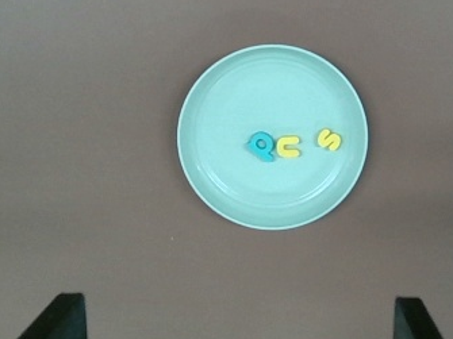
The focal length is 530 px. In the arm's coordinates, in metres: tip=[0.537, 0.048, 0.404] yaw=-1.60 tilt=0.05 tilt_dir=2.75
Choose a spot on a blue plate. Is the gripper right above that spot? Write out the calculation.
Blue plate: at (268, 96)
Going straight down, the gripper lands at: (271, 113)
Offset right in the picture ≈ -0.004 m
Offset up in the picture ≈ 0.018 m
Picture right, in the arm's axes = (cos(yaw), sin(yaw)) = (cos(-1.60), sin(-1.60)) = (-0.029, -1.000)
Picture up, in the arm's axes = (-sin(yaw), cos(yaw)) = (1.000, -0.029)
Move = offset right × picture right + offset up × picture up = -0.004 × (-0.029, -1.000) + 0.018 × (1.000, -0.029) = (0.018, 0.003) m
Target = tip + move = (0.537, 0.048) + (0.018, 0.003) = (0.555, 0.051) m
Distance to move = √(0.018² + 0.003²) = 0.018 m
Lined up (within 0.02 m)? 0.018 < 0.02, so yes
